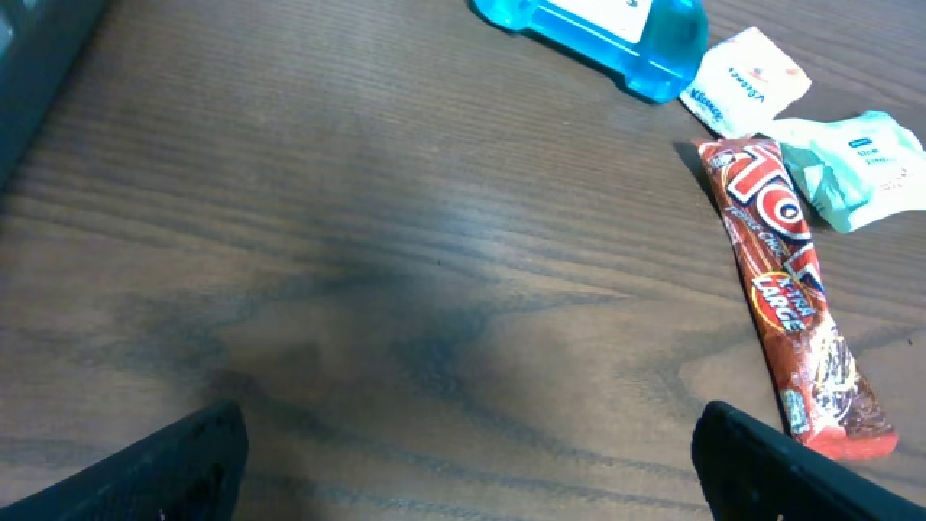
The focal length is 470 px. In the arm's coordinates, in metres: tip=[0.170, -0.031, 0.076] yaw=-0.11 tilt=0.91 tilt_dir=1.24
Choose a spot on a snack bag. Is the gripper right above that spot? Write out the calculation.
Snack bag: pixel (837, 421)
Going straight down, the gripper lands at: (397, 446)
Error right in the image ≈ 0.200 m
Error up in the image ≈ 0.014 m
Image right, in the arm's axes = (cos(yaw), sin(yaw)) = (cos(-0.11), sin(-0.11)) = (0.994, -0.110)
Image up, in the arm's axes = (-sin(yaw), cos(yaw)) = (0.110, 0.994)
Move = error right * image right + error up * image up = 0.200 * (0.994, -0.110) + 0.014 * (0.110, 0.994) = (0.200, -0.008) m
New position = tip + move = (0.170, -0.031) + (0.200, -0.008) = (0.370, -0.039) m
Length of the move = sqrt(0.200^2 + (-0.008)^2) = 0.200 m
Lined up (within 0.02 m)? 0.200 >= 0.02, so no
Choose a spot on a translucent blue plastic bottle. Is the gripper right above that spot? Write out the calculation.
Translucent blue plastic bottle: pixel (641, 36)
Going straight down, the gripper lands at: (397, 446)
Error right in the image ≈ 0.115 m
Error up in the image ≈ 0.210 m
Image right, in the arm's axes = (cos(yaw), sin(yaw)) = (cos(-0.11), sin(-0.11)) = (0.994, -0.110)
Image up, in the arm's axes = (-sin(yaw), cos(yaw)) = (0.110, 0.994)
Move = error right * image right + error up * image up = 0.115 * (0.994, -0.110) + 0.210 * (0.110, 0.994) = (0.137, 0.196) m
New position = tip + move = (0.170, -0.031) + (0.137, 0.196) = (0.307, 0.165) m
Length of the move = sqrt(0.137^2 + 0.196^2) = 0.239 m
Lined up (within 0.02 m)? 0.239 >= 0.02, so no
